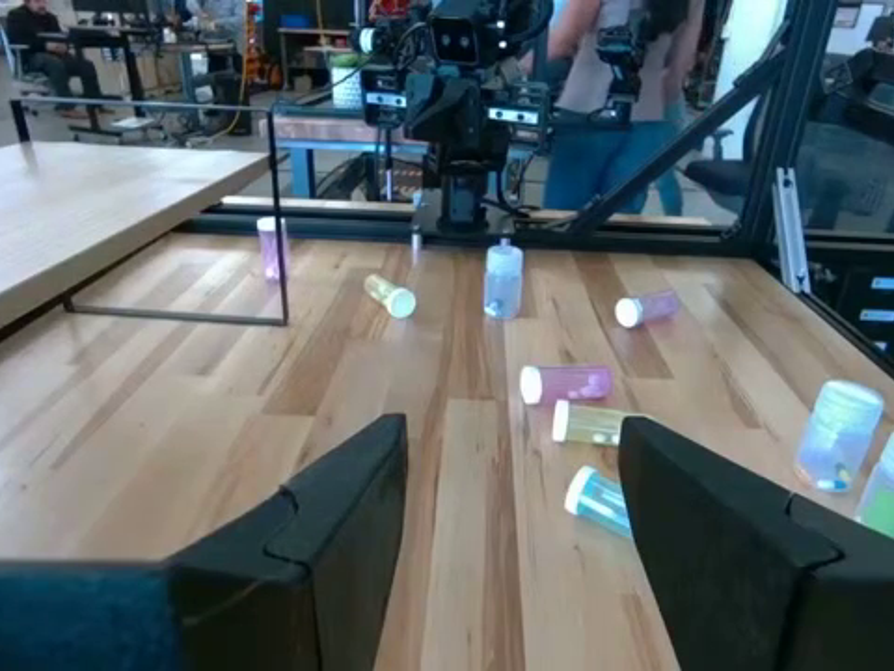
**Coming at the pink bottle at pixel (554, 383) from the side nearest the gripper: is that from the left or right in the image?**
left

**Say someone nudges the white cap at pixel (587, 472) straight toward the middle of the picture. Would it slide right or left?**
left

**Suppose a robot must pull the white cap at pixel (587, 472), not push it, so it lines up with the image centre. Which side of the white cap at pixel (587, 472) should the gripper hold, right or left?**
left

